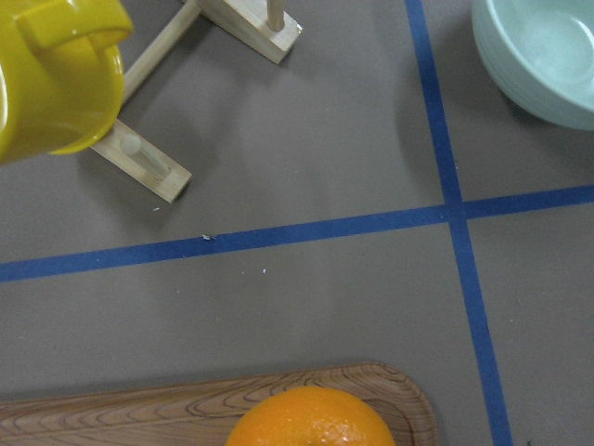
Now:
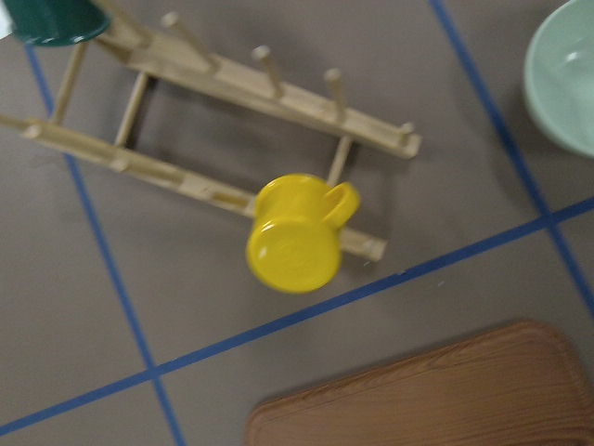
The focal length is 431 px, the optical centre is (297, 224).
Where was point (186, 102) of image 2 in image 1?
out of view
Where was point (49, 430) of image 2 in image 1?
out of view
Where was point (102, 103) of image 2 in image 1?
out of view
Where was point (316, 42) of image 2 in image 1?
out of view
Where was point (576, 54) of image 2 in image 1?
out of view
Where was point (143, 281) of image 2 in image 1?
out of view
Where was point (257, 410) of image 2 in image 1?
out of view
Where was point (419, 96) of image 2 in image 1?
out of view
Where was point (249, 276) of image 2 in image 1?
out of view
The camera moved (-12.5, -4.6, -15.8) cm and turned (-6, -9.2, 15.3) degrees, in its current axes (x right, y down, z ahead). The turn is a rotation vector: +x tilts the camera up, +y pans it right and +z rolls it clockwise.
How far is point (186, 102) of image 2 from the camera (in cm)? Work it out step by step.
In image 1: out of view, so can't triangulate
Estimated depth ≈ 43.3 cm
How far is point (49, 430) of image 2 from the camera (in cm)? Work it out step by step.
In image 1: out of view, so can't triangulate
Estimated depth ≈ 44.7 cm
